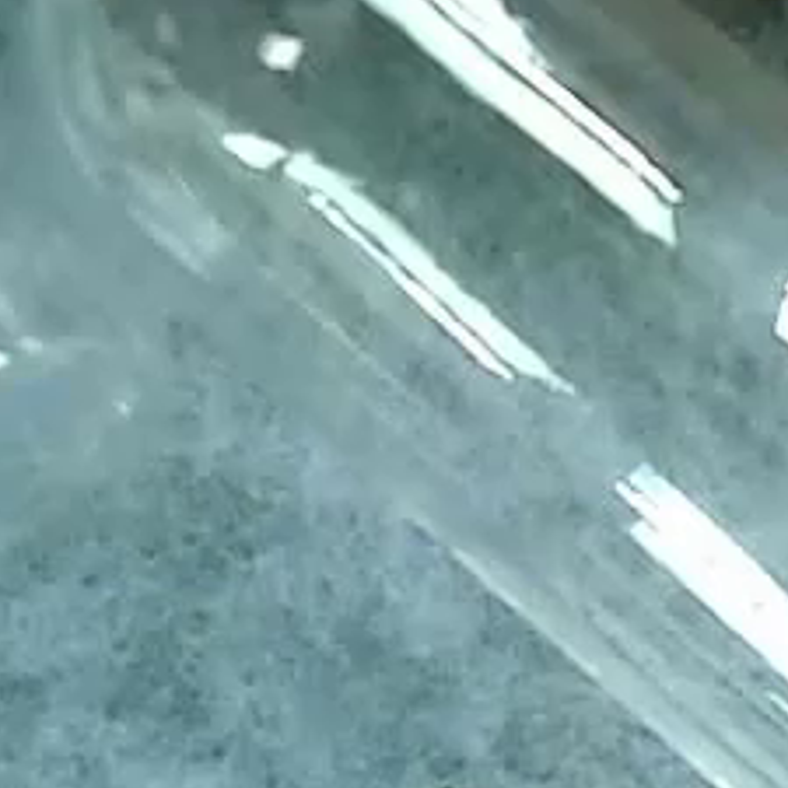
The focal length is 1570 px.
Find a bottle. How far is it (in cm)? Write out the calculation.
Location: (471, 187)
Edges: (360, 464), (721, 40)
Apparent span = √((721 − 360)² + (464 − 40)²) = 557 px
True span ≈ 5.0 cm
Depth = focal length × true span ÷ apparent span = 1570 × 5.0 ÷ 557 = 14.1 cm
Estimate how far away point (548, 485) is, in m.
0.14
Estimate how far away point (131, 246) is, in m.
0.13
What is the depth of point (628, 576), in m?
0.14
